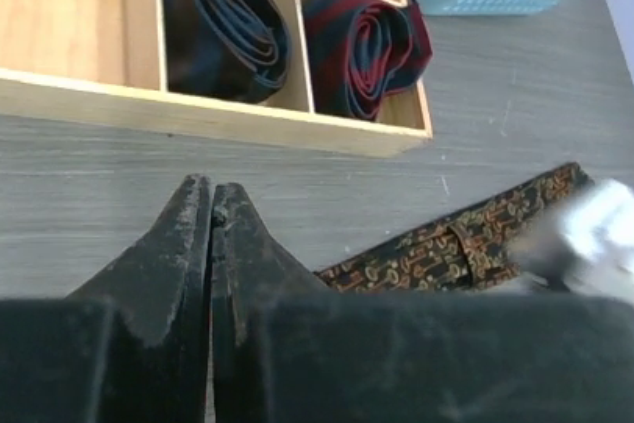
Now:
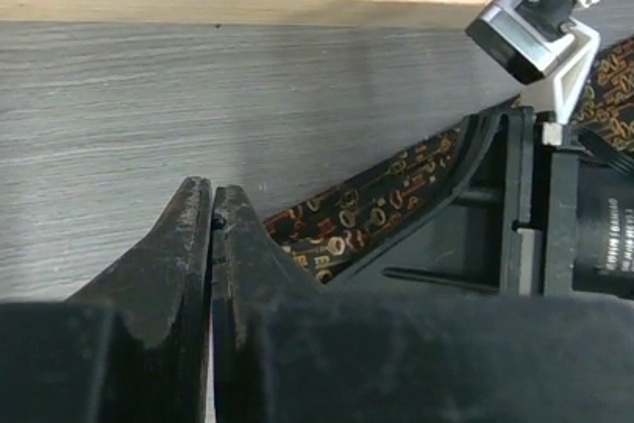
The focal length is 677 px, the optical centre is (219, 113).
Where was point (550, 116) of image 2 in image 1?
moved
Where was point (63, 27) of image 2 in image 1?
[34, 123]
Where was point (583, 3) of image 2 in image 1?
moved
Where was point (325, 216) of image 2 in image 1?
hidden
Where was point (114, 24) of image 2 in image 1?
[80, 125]
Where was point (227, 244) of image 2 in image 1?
on the gripper
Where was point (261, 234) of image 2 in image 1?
on the gripper
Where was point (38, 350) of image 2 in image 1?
on the gripper
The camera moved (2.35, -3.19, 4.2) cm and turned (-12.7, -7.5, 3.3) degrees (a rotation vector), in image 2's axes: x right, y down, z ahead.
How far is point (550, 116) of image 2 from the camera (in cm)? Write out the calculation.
Same point in image 1: it moved, so can't triangulate
Estimated depth ~ 28.7 cm
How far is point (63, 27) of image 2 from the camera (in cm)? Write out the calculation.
Same point in image 1: (34, 123)
Lens distortion: small
With the camera's turn undone = (34, 123) rotated by (12.7, 7.5, -3.3) degrees = (121, -19)
Shift in x = 121 - 63 = 58 px
Pixels from centre = 121 - 219 = -98 px
Depth = (focal length * move right - pixels from centre * move ahead) / shift = (677 * 2.35 - (-98) * 4.2) / 58 = (1590.95 - (-411.6)) / 58 = 2002.55 / 58 = 34.5 cm
